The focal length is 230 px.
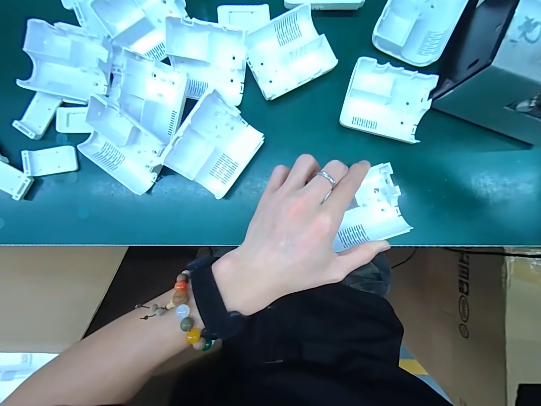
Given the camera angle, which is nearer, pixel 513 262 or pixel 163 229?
pixel 163 229

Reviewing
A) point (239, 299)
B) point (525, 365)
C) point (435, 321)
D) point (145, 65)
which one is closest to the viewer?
point (239, 299)

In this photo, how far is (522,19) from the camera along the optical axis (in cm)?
16.3

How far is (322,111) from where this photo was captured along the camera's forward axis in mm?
245

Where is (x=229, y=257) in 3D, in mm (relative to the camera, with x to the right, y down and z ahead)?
(-36, 49, 205)

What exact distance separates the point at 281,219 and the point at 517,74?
200 millimetres

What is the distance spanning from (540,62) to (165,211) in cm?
33.7

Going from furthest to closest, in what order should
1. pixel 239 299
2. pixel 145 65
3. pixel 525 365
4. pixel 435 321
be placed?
pixel 435 321, pixel 525 365, pixel 145 65, pixel 239 299

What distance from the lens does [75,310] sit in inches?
14.21

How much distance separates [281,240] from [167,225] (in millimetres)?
139

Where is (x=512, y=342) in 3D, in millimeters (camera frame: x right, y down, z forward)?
(318, 183, 305)

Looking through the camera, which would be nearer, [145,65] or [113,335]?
[113,335]

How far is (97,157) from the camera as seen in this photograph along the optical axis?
0.808 ft

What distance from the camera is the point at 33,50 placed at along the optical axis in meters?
0.240

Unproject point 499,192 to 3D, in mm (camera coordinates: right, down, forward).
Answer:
(239, -11, 242)

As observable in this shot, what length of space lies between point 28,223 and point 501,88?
0.490 metres

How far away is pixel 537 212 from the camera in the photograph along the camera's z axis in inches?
9.61

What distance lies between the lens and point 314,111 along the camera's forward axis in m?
0.246

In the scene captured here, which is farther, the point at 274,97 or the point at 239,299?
the point at 274,97

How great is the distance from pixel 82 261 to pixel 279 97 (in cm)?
36.9

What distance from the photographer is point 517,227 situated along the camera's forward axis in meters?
0.248

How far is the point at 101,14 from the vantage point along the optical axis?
23.0 centimetres

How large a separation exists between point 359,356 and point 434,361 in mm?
583
